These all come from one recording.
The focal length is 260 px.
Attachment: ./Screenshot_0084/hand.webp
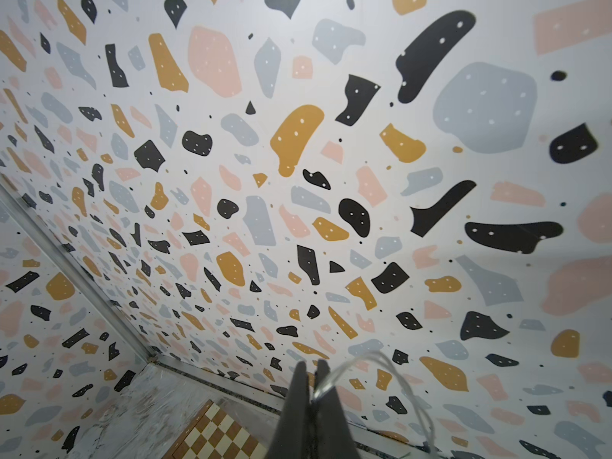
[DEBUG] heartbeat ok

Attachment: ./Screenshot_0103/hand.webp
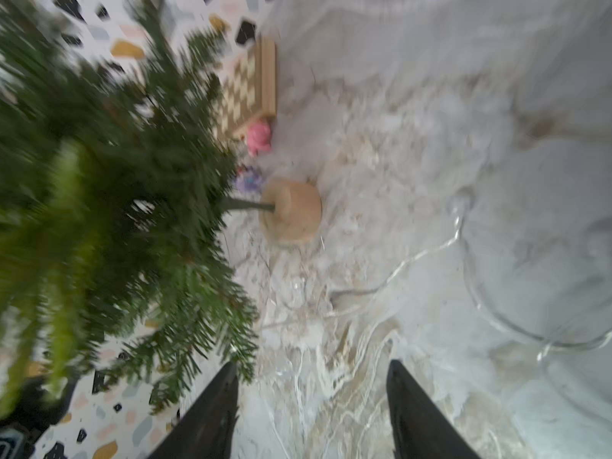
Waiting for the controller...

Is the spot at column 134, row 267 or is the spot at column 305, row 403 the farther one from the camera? The spot at column 305, row 403.
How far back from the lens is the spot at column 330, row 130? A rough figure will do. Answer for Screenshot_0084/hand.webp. About 22 cm.
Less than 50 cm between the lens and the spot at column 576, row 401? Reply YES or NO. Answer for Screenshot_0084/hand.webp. YES.
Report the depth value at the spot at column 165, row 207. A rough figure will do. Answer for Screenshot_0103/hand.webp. About 18 cm.
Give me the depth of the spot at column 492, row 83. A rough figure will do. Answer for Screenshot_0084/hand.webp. About 16 cm.
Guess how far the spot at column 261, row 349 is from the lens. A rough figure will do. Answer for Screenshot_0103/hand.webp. About 41 cm.
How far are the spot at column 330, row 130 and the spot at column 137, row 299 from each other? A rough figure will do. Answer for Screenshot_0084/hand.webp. About 67 cm.
